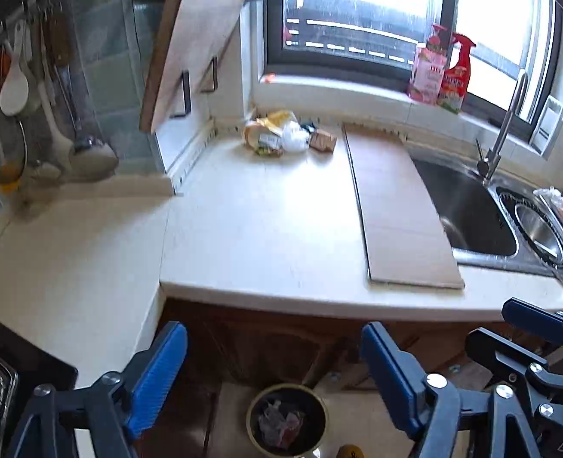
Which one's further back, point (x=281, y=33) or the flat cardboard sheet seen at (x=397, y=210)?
point (x=281, y=33)
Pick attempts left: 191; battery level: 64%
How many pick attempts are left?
There are 191 pick attempts left.
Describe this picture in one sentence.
A kitchen with a pale countertop holding a flat brown board and some crumpled trash, next to a sink under a window, with blue and black gripper fingers in the foreground.
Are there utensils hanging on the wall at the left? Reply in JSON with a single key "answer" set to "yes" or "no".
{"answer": "yes"}
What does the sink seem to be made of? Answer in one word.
Metal
